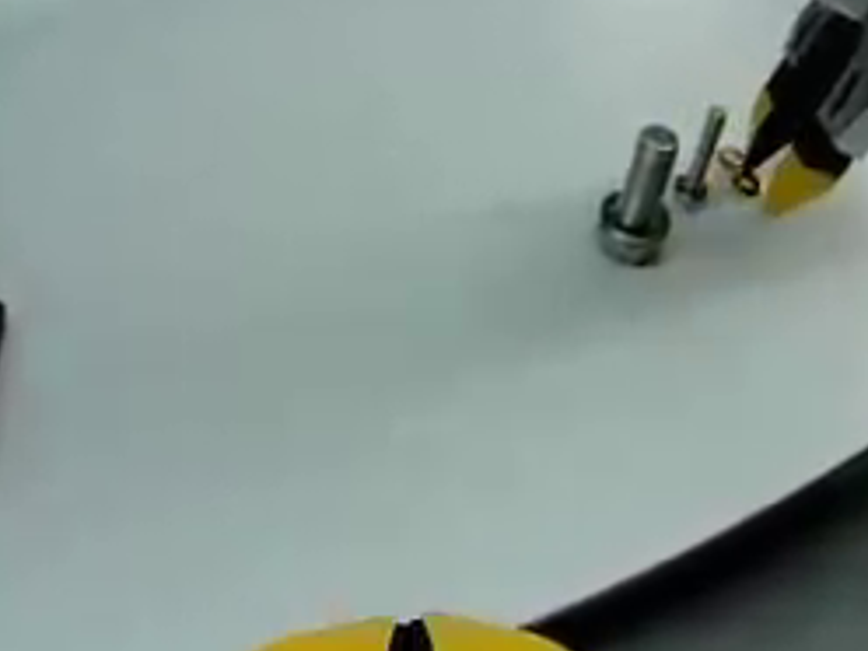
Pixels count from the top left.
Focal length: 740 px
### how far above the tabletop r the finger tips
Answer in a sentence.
The tips are 5.5 inches up.

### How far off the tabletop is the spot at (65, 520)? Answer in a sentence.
It's 0.0 inches up.

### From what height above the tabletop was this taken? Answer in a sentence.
The camera is at 10.6 inches.

